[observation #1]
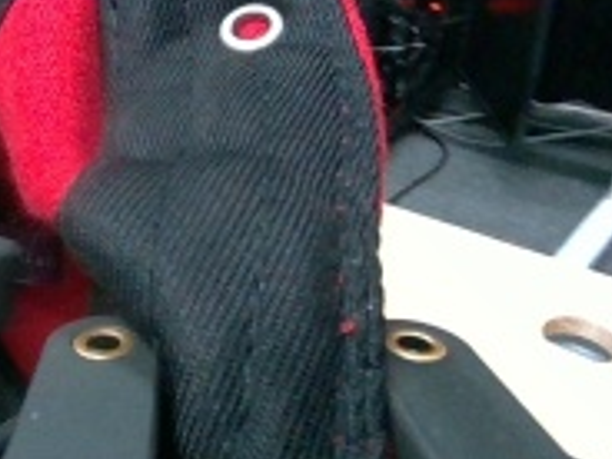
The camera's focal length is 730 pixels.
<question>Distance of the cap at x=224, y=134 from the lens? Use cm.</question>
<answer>9cm.</answer>
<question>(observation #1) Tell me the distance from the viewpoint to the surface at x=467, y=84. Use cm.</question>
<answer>224cm.</answer>
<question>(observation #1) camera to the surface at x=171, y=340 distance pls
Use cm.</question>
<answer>7cm.</answer>
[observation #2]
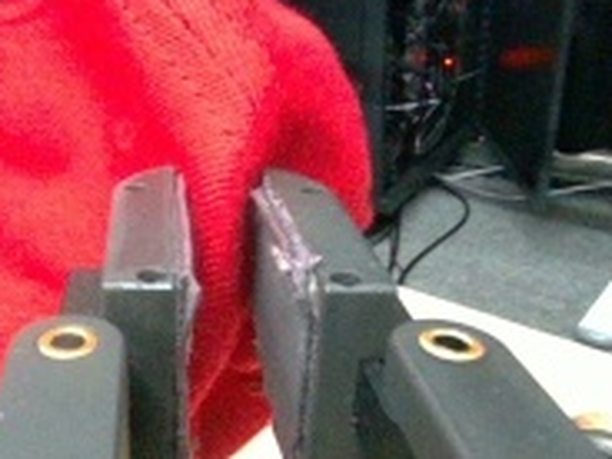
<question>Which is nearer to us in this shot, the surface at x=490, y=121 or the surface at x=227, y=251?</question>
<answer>The surface at x=227, y=251.</answer>
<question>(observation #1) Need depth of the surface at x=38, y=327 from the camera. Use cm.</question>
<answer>15cm.</answer>
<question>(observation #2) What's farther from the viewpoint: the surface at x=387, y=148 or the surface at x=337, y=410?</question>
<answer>The surface at x=387, y=148.</answer>
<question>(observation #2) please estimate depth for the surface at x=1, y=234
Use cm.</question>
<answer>13cm.</answer>
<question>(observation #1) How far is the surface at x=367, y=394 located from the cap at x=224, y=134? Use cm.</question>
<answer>3cm.</answer>
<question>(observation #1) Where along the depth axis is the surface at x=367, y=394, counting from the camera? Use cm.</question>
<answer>7cm.</answer>
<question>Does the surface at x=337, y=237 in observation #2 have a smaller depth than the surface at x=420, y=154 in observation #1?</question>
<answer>Yes.</answer>
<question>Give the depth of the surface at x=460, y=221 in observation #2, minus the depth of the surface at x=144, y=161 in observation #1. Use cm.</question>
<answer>193cm.</answer>
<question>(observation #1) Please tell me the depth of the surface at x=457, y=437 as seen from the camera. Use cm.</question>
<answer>7cm.</answer>
